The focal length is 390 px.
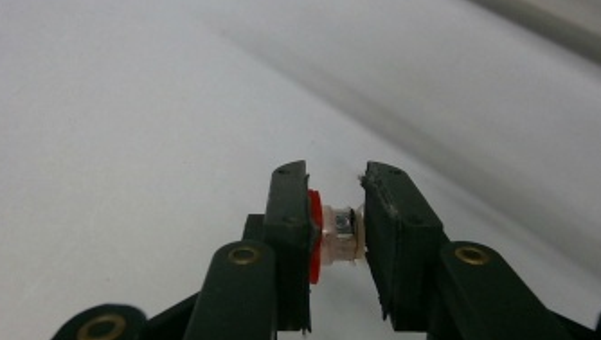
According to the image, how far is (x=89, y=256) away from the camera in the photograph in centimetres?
15.5

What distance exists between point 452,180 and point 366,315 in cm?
5.6

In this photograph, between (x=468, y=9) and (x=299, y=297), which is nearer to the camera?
(x=299, y=297)

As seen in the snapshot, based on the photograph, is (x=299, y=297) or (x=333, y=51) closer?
(x=299, y=297)

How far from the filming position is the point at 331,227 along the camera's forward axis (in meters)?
0.09

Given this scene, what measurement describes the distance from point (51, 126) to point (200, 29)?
8.1 centimetres

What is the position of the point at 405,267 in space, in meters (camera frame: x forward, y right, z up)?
(0.075, 0.020, -0.019)

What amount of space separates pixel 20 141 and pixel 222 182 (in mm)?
101

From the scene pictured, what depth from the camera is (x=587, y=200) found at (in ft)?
0.42

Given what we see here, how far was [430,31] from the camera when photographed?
15.8 centimetres

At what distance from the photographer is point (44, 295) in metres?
0.15

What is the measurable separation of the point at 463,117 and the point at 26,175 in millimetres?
185

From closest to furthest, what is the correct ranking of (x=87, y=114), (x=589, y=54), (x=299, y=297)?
(x=299, y=297) < (x=589, y=54) < (x=87, y=114)

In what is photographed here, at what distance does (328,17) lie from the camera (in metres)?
0.17

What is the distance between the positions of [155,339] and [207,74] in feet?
0.42

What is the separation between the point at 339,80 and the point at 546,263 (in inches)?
3.88

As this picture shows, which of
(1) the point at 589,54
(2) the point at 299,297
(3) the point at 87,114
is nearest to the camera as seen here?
(2) the point at 299,297

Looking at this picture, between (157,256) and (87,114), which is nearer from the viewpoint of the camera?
(157,256)

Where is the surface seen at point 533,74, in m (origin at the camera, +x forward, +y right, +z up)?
(0.145, 0.087, 0.036)

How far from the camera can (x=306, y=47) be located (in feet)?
0.54

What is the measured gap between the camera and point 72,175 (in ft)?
0.55

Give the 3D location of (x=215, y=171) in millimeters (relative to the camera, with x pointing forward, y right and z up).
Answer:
(156, -34, -1)

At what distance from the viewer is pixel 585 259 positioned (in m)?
0.12
